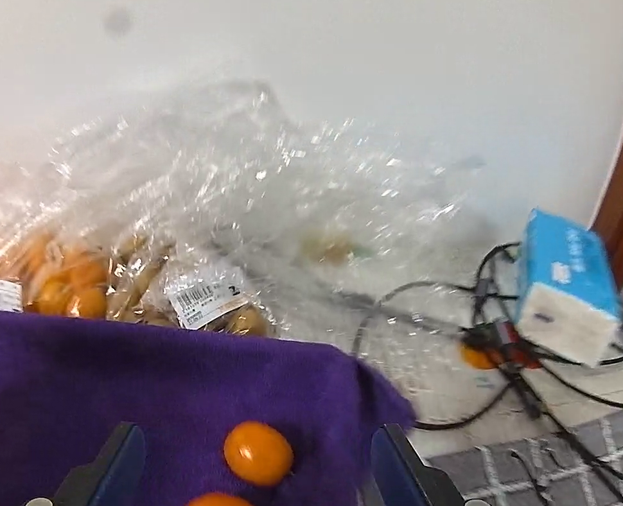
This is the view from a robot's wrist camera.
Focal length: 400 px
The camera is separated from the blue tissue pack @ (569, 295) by 257 mm.
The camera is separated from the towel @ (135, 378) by 225 mm.
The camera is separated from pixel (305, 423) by 208 mm.
